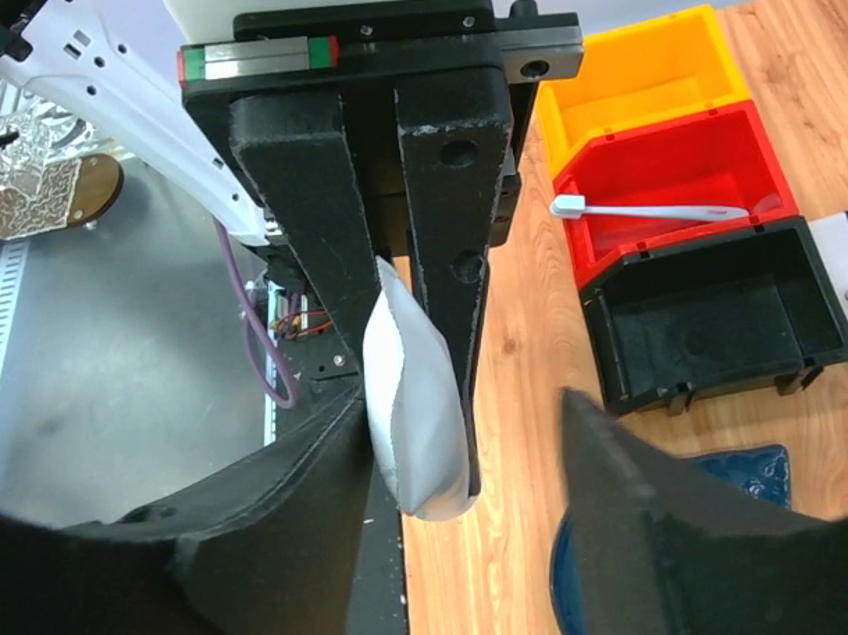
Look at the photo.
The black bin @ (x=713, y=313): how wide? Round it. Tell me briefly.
Somewhere near 12 centimetres.

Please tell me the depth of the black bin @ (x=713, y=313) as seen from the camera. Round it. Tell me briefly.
It's roughly 52 centimetres from the lens.

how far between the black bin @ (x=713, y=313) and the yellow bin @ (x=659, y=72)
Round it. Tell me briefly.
The distance is about 27 centimetres.

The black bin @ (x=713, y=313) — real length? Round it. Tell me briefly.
18 centimetres end to end.

